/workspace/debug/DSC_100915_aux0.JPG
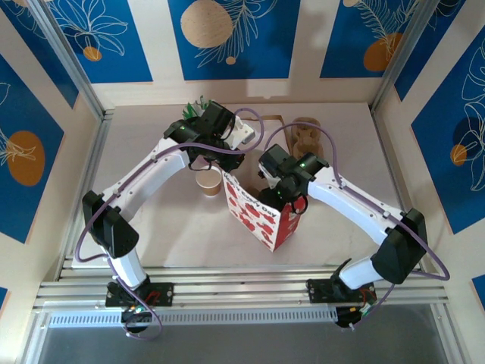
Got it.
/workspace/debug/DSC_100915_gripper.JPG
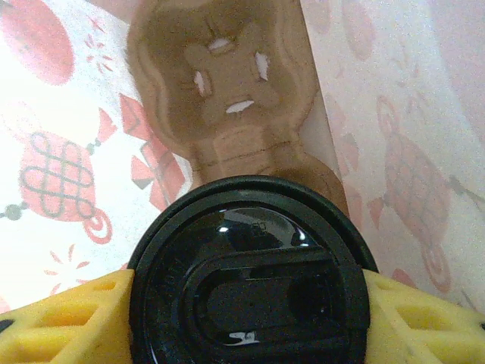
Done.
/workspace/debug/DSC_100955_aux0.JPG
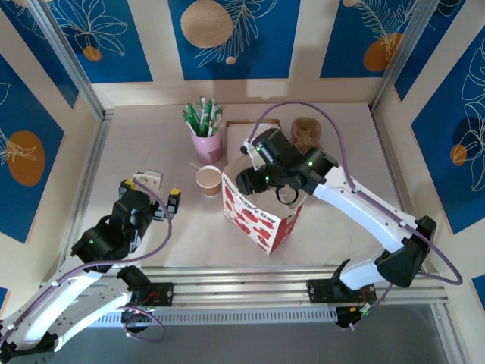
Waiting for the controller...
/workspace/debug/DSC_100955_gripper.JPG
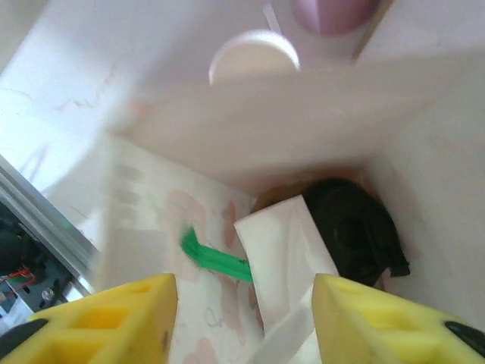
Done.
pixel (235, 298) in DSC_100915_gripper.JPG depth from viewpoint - 9.1 cm.
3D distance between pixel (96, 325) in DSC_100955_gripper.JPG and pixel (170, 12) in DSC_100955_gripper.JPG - 45.4 cm.
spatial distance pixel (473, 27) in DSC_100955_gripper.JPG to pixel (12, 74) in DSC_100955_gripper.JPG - 64.8 cm.
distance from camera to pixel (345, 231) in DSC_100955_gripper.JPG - 21.4 cm.
